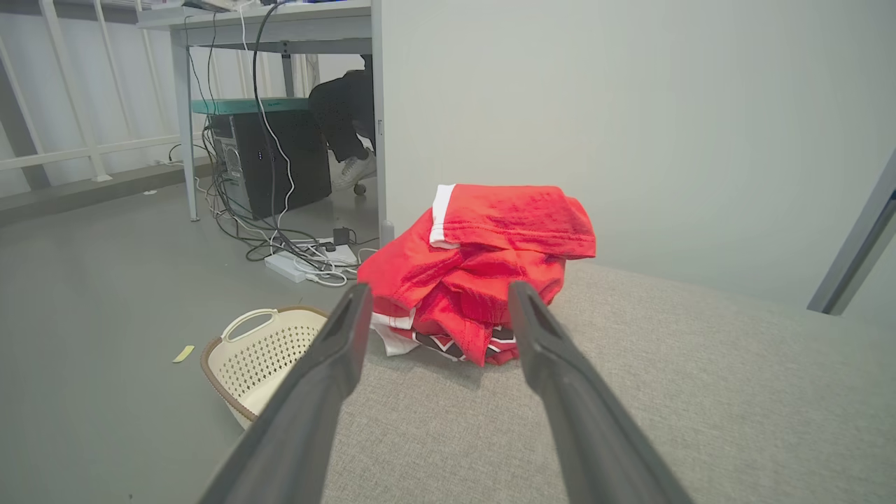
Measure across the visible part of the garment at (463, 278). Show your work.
True size ≈ 18.7 cm
Endpoints: (407, 354), (534, 186)
Apparent size = sqrt((534 - 407)^2 + (354 - 186)^2) = 211 px
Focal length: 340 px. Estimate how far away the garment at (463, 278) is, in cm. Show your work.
Distance = focal length * true size / apparent size = 340 * 18.7 / 211 = 30.1 cm
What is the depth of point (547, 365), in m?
0.077
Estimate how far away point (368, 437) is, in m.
0.245
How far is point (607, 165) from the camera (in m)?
0.702
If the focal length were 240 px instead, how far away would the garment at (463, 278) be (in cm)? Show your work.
Distance = focal length * true size / apparent size = 240 * 18.7 / 211 = 21.3 cm
